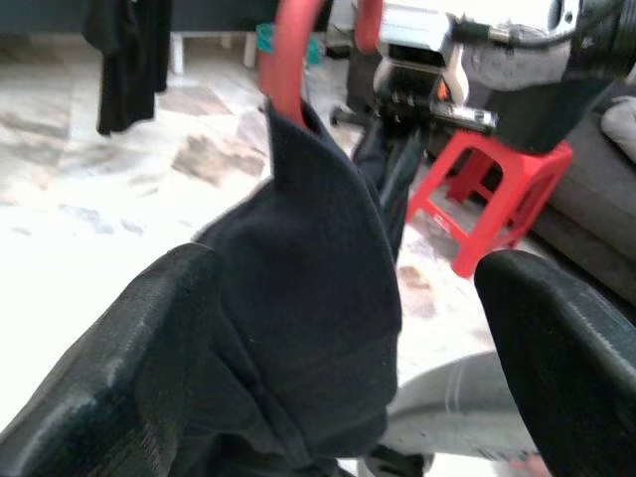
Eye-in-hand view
**Question:** The spot at pixel (519, 375) vs the spot at pixel (123, 215): is the first one nearer the camera? Return a boolean.
**Answer:** true

**Question:** Find the depth of the spot at pixel (558, 275). Answer in a sentence.
**Answer:** That's 7.7 centimeters.

**Question:** Which is the closer of the two, the spot at pixel (402, 206) or the spot at pixel (515, 267)? Tell me briefly.
**Answer:** The spot at pixel (515, 267), by the look of it.

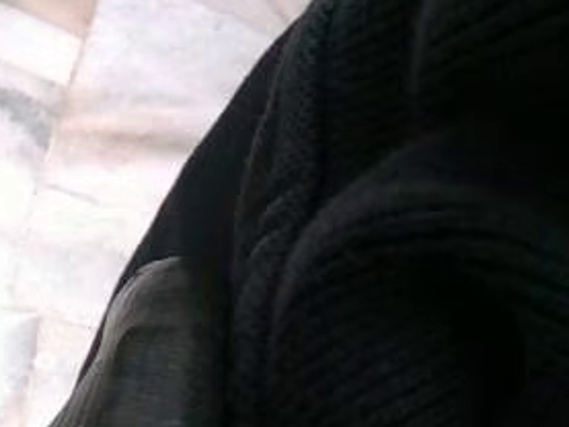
**Question:** The spot at pixel (319, 401) vs the spot at pixel (111, 179): is the first one nearer the camera? Return a boolean.
**Answer:** true

**Question:** Find the depth of the spot at pixel (103, 181). Answer in a sentence.
**Answer:** That's 104.7 centimeters.

**Question:** Which is the closer of the two, the spot at pixel (107, 187) or the spot at pixel (331, 89)? Tell me briefly.
**Answer:** The spot at pixel (331, 89), by the look of it.

